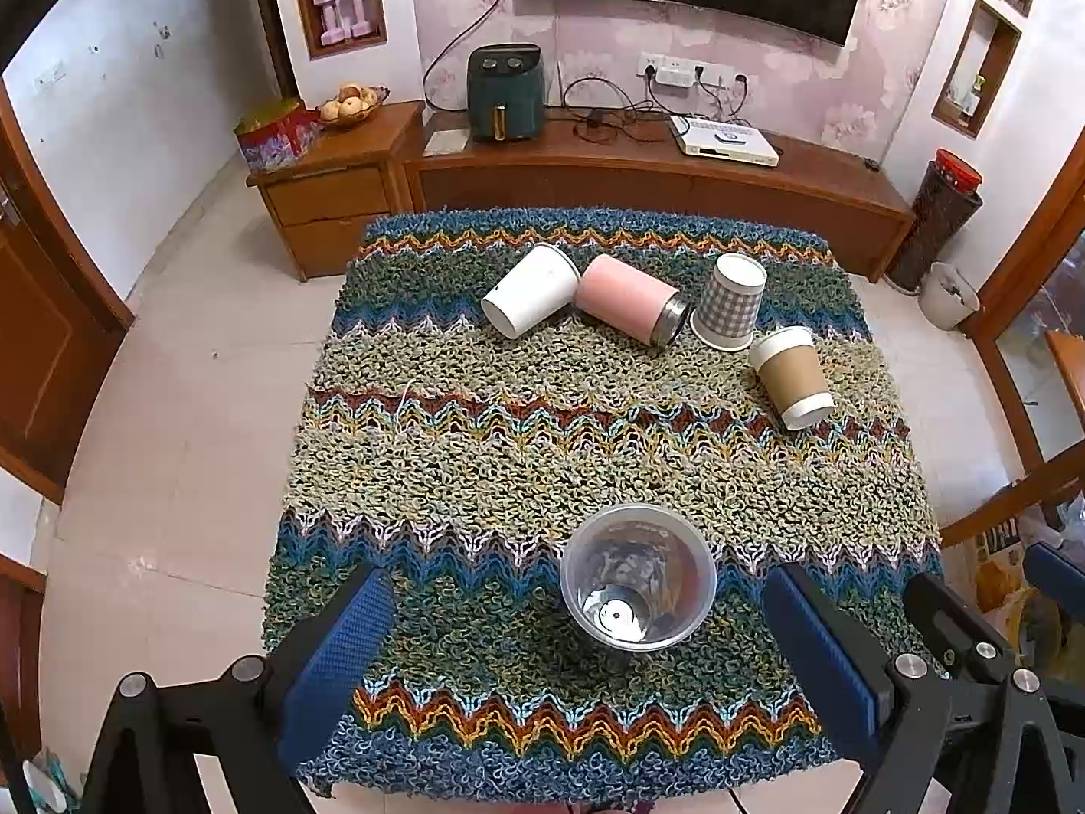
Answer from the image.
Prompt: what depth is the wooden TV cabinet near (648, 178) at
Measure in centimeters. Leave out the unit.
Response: 121.9

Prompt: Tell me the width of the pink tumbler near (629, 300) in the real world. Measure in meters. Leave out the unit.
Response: 0.061

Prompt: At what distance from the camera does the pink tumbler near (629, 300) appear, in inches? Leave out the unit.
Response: 16.9

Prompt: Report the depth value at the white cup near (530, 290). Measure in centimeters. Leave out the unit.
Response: 42.9

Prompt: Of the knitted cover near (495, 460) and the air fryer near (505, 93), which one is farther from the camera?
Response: air fryer

